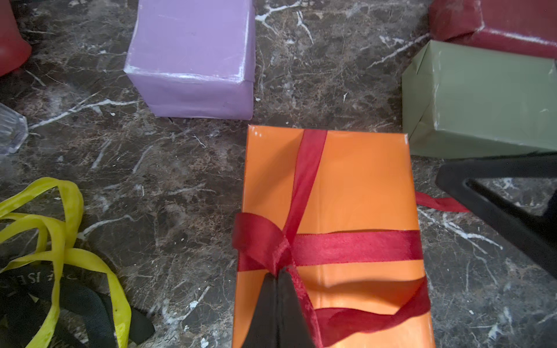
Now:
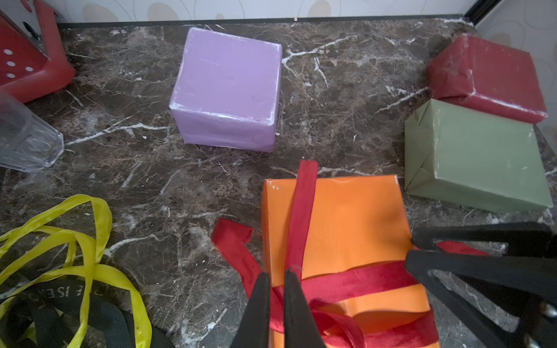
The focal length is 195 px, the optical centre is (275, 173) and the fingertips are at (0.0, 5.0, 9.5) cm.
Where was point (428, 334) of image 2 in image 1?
[422, 303]
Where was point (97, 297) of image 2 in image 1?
[70, 281]
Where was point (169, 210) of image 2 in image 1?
[143, 189]
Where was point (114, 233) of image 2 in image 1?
[86, 216]
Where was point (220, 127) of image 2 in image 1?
[185, 91]
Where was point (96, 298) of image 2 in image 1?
[70, 283]
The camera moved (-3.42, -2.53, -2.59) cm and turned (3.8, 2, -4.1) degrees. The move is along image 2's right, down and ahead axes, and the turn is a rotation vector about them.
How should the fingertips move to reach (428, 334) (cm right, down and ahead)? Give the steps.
Match in image 1: (422, 303)
Lens distortion: small
Without the rotation = (422, 303) rotated by (-3.8, -2, 4.1) degrees = (408, 329)
Shift in x = 408 - 428 = -20 px
Pixels from centre = 408 - 275 = 133 px
Depth = (focal length * move right - pixels from centre * move ahead) / shift = (195 * (-3.42) - 133 * (-2.59)) / (-20) = (-666.9 - (-344.47)) / (-20) = -322.43 / (-20) = 16.1 cm
Right of the camera: about 12.7 cm
Down from the camera: about 12.5 cm
From the fingertips = (right, down, depth) - fingertips = (12.7, 12.5, 16.1) - (0.0, 5.0, 9.5) = (12.7, 7.5, 6.6) cm
Would the fingertips close on that exact spot? no
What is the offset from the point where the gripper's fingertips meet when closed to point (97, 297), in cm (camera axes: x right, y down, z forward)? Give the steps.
Match in image 1: (70, 281)
Lens distortion: small
Without the rotation = (70, 281) rotated by (-3.8, -2, 4.1) degrees = (38, 287)
Shift in x = 38 - 97 = -59 px
Pixels from centre = 38 - 275 = -237 px
Depth = (focal length * move right - pixels from centre * move ahead) / shift = (195 * (-3.42) - (-237) * (-2.59)) / (-59) = (-666.9 - 613.83) / (-59) = -1280.73 / (-59) = 21.7 cm
Right of the camera: about -19.9 cm
Down from the camera: about 12.9 cm
From the fingertips = (right, down, depth) - fingertips = (-19.9, 12.9, 21.7) - (0.0, 5.0, 9.5) = (-19.9, 7.9, 12.2) cm
Would the fingertips close on that exact spot? no
